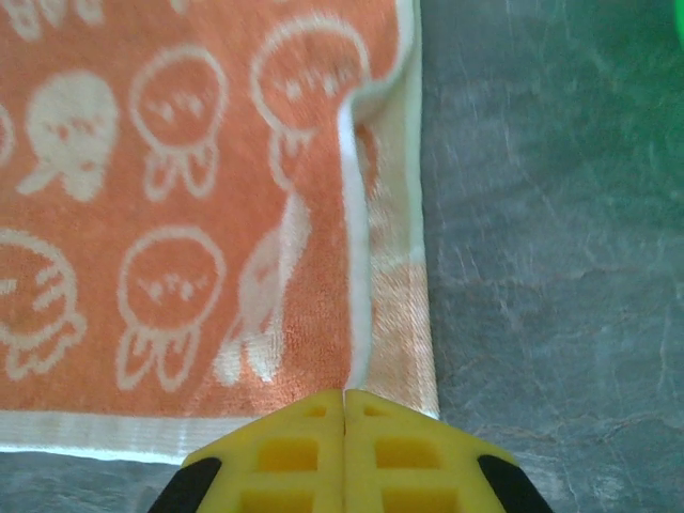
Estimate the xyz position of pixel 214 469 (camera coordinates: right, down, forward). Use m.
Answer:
(-0.019, 0.032, 0.061)

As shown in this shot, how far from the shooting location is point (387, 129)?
0.506 ft

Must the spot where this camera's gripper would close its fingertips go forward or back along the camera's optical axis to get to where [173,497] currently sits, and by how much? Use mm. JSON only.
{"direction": "back", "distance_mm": 38}

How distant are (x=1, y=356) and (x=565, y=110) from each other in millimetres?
254

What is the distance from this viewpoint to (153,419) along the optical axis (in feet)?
0.557

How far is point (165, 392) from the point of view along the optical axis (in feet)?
0.560

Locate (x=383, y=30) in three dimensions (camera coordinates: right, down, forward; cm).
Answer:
(1.4, -8.2, 15.3)

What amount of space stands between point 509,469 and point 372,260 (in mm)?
99

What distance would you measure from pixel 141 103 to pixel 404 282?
137 mm

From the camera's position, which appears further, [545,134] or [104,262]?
[104,262]

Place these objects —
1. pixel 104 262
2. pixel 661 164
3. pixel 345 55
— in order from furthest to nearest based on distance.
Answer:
pixel 104 262
pixel 345 55
pixel 661 164

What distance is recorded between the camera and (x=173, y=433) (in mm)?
167

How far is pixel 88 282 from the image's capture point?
0.184 metres

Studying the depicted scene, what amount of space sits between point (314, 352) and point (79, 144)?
144 mm

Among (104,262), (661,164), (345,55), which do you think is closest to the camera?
(661,164)

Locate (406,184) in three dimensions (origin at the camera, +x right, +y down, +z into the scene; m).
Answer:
(0.022, -0.025, 0.154)

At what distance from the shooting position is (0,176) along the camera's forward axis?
0.651 feet

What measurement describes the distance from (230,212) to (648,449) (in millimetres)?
171

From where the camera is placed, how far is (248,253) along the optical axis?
16.5 centimetres

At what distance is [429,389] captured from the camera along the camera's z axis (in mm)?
154

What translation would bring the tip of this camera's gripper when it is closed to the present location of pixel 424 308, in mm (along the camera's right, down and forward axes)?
(29, -15, 61)

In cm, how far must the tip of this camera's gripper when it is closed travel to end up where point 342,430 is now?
2.2

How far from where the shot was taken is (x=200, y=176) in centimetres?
17.2

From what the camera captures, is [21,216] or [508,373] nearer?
[508,373]

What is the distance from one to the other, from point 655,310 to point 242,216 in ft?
0.493

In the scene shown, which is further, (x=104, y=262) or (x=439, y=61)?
(x=104, y=262)

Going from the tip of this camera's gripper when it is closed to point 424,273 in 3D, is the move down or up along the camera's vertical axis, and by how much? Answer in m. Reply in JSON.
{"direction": "up", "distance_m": 0.028}
